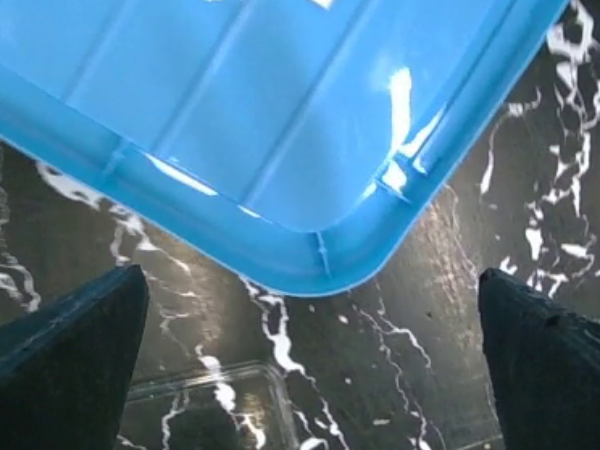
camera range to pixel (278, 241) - 27.2 centimetres.
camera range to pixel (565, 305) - 28.9 centimetres.
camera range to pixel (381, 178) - 26.6 centimetres.
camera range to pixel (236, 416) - 29.5 centimetres.
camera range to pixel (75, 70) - 25.4 centimetres.
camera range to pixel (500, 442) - 30.4 centimetres.
